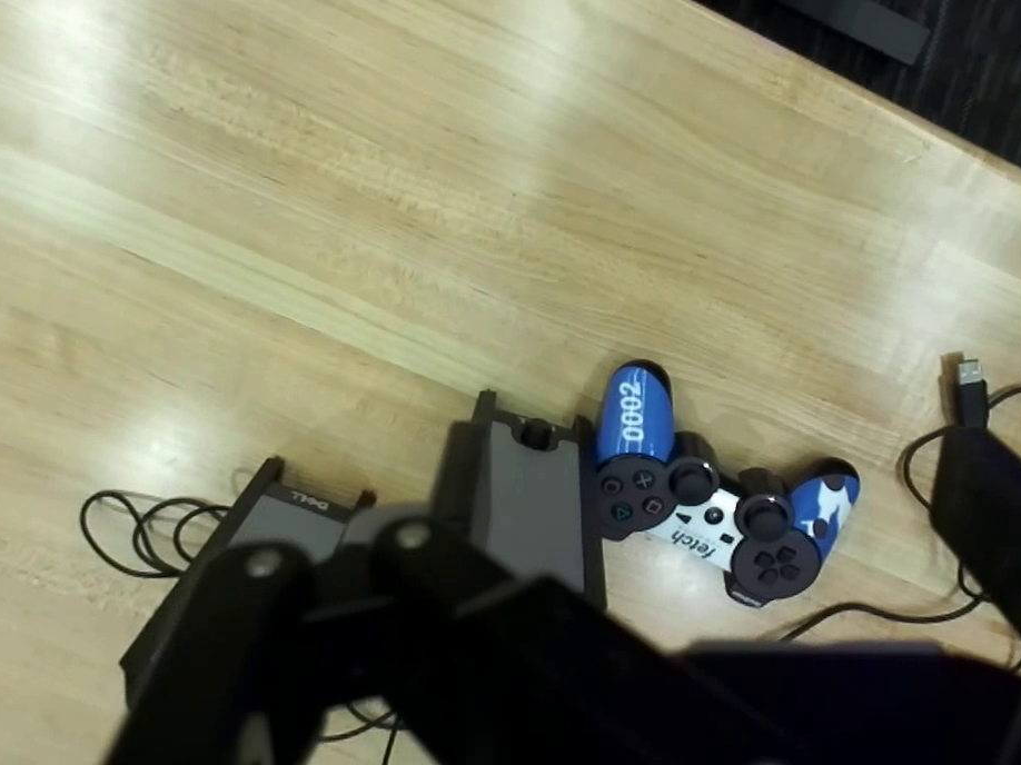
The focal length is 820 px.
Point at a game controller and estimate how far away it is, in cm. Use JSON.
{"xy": [754, 527], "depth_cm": 42.5}
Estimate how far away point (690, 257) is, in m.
0.442
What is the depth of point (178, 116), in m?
0.419
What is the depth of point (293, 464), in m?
0.469
